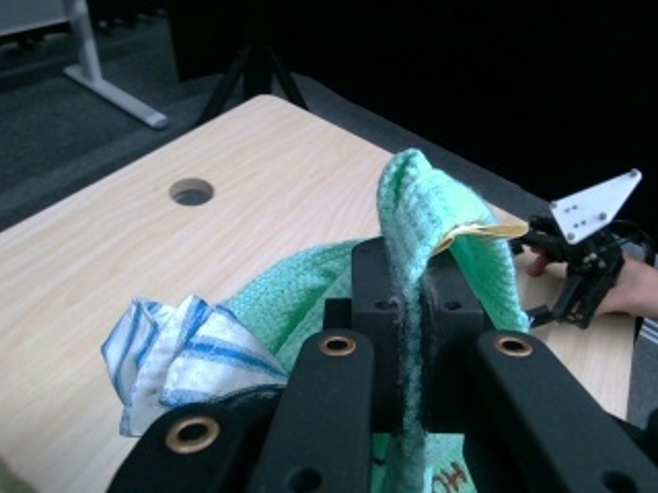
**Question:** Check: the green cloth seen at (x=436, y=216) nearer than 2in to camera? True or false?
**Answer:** False.

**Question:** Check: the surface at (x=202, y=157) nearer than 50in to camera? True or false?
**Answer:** True.

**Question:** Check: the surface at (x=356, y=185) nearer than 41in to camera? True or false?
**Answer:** True.

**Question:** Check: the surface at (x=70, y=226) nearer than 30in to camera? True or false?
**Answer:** True.

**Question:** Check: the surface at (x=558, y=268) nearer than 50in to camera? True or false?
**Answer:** True.

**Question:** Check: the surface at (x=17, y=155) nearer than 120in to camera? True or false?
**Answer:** True.

